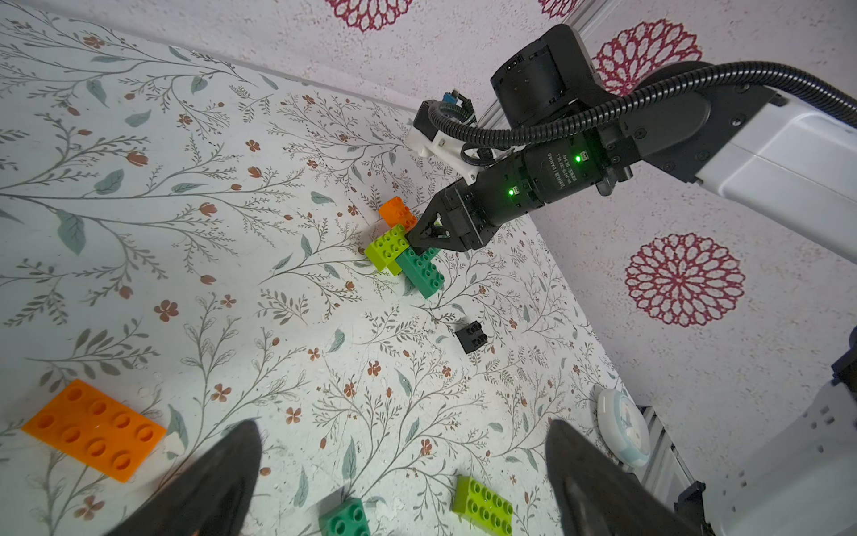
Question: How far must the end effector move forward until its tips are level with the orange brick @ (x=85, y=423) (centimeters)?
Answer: 6.5

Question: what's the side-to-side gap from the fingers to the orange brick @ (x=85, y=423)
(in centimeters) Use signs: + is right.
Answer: -20.6

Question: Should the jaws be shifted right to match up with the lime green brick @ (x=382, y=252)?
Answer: no

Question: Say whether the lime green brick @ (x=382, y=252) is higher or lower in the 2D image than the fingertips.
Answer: higher

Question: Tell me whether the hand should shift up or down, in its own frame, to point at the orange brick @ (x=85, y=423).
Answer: down

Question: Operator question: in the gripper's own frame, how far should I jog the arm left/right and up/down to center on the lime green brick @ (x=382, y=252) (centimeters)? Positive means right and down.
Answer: -3.2, 6.6

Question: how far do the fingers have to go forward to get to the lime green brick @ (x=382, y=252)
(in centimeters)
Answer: 27.7

